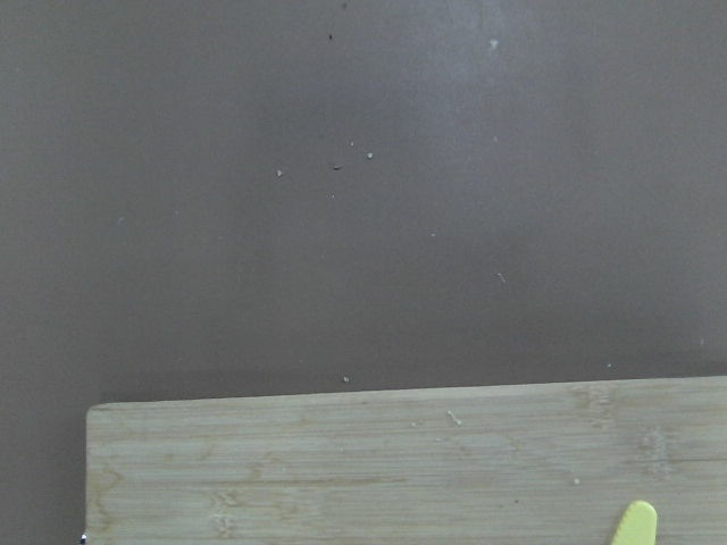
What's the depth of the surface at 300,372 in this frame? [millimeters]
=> Depth: 273 mm.
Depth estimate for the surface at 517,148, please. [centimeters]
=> The camera is 27.4 cm from the surface at 517,148.
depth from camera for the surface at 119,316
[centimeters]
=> 29.2 cm or so.
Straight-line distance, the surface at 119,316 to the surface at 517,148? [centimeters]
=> Somewhere around 23.4 cm.
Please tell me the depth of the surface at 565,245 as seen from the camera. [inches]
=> Approximately 10.4 in.
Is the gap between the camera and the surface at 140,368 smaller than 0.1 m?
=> Nope
